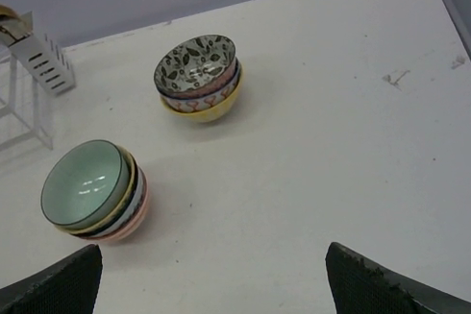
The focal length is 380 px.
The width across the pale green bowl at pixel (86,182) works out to 111 mm.
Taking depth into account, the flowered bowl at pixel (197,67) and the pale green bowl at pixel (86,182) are 234 mm apart.
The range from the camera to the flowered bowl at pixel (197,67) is 547 mm.
